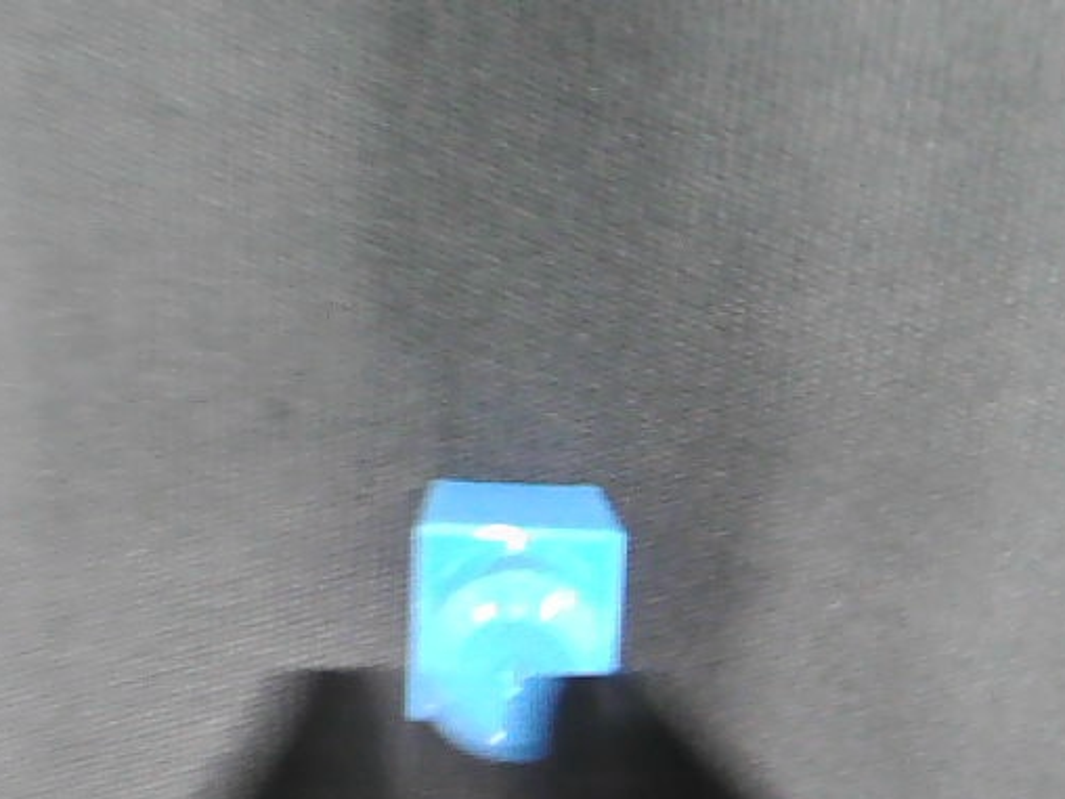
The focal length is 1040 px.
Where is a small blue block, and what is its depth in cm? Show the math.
Location: (518, 598)
Edges: (410, 616), (621, 626)
Size in the image = √((621 - 410)² + (626 - 616)²) = 211 px
Real size ≈ 3.2 cm
Distance from the camera = focal length · real size / size in the image = 1040 · 3.2 / 211 = 15.8 cm
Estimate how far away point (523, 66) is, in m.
0.178
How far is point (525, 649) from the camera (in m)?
0.150
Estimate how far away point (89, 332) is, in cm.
18.8
